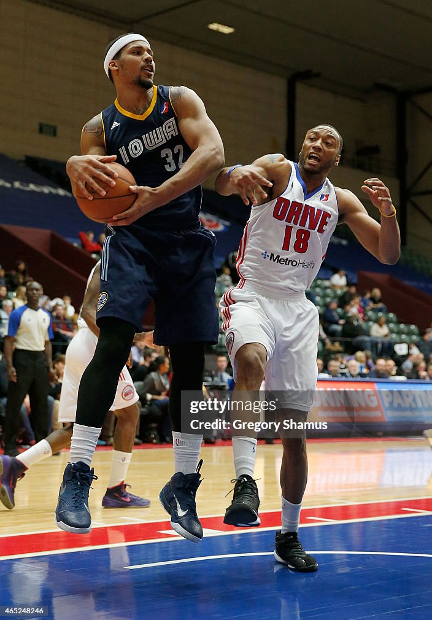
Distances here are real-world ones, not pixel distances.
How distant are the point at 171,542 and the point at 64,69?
1847 centimetres

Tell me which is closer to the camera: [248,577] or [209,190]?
[248,577]

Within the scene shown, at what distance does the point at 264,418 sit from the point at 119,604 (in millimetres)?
9982

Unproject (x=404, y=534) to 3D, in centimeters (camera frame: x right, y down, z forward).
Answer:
(126, 150, 548)

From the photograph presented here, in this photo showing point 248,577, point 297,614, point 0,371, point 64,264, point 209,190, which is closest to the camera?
point 297,614

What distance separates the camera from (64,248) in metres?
18.4

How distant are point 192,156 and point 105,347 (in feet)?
3.10

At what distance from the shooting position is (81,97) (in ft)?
71.6

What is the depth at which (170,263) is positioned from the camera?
3.86 metres

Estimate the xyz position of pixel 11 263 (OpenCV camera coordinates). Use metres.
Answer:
(-4.46, -1.02, 17.90)

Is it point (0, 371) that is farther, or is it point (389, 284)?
point (389, 284)

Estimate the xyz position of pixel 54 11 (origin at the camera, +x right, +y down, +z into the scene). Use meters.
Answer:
(-4.12, -7.60, 20.91)

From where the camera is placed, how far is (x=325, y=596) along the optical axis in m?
3.73

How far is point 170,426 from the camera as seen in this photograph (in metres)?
12.4

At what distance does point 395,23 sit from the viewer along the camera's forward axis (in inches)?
855

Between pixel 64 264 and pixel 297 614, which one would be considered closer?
pixel 297 614

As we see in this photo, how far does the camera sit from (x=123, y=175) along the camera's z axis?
11.9 feet

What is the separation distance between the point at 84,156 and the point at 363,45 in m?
21.4

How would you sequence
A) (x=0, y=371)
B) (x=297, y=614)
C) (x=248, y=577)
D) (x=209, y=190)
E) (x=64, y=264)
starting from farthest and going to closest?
(x=209, y=190), (x=64, y=264), (x=0, y=371), (x=248, y=577), (x=297, y=614)

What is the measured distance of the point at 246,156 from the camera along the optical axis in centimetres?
2544

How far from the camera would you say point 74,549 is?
4738 millimetres

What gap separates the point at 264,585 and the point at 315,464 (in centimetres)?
664

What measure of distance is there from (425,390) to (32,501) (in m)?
8.84
